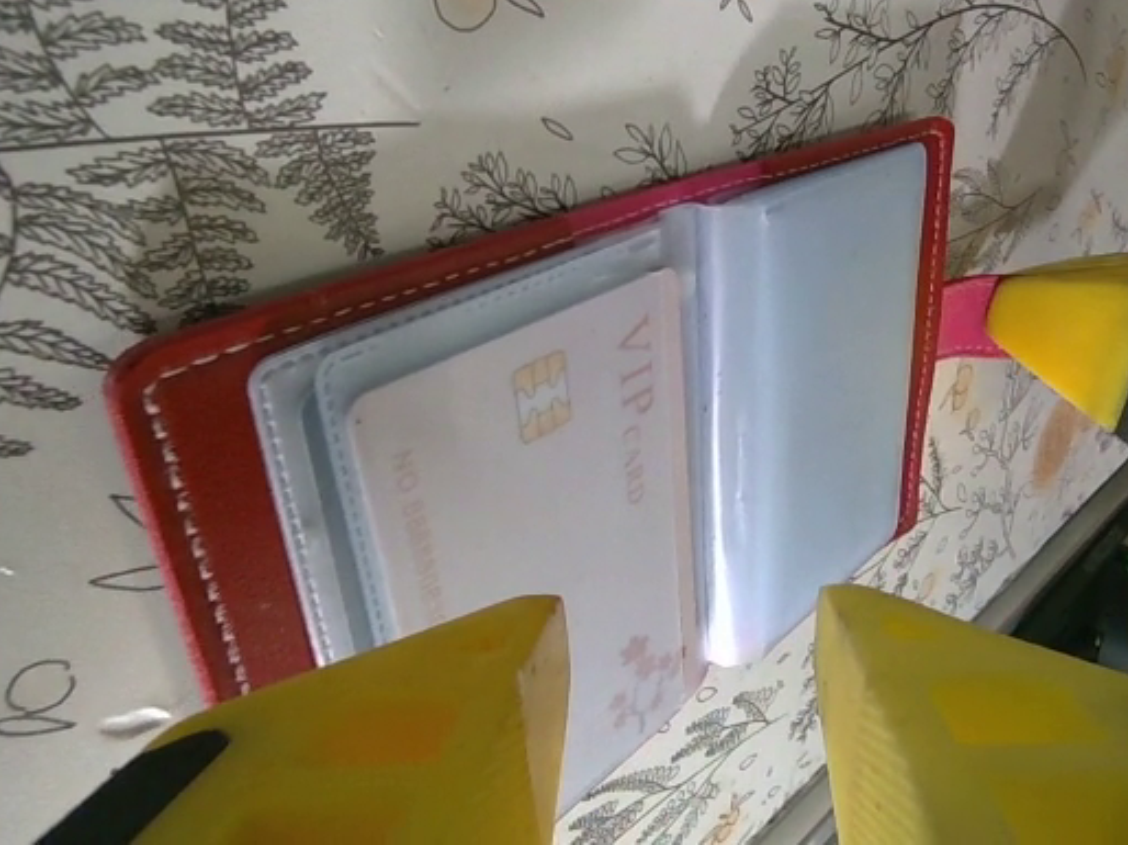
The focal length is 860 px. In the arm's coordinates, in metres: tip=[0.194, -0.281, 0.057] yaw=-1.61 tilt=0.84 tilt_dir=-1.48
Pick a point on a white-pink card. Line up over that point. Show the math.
White-pink card: at (549, 519)
Going straight down, the gripper lands at: (501, 516)
Gap right in the image: about 0.008 m
Gap up in the image: about -0.005 m
Image right, in the arm's axes = (cos(yaw), sin(yaw)) = (cos(-1.61), sin(-1.61)) = (-0.039, -0.999)
Image up, in the arm's axes = (-sin(yaw), cos(yaw)) = (0.999, -0.039)
Move = gap right * image right + gap up * image up = 0.008 * (-0.039, -0.999) + (-0.005) * (0.999, -0.039) = (-0.005, -0.008) m
Goal = tip + move = (0.194, -0.281) + (-0.005, -0.008) = (0.189, -0.289) m
Length of the move = sqrt((-0.005)^2 + (-0.008)^2) = 0.009 m
Lined up before moving (within 0.02 m)? 0.009 < 0.02, so yes
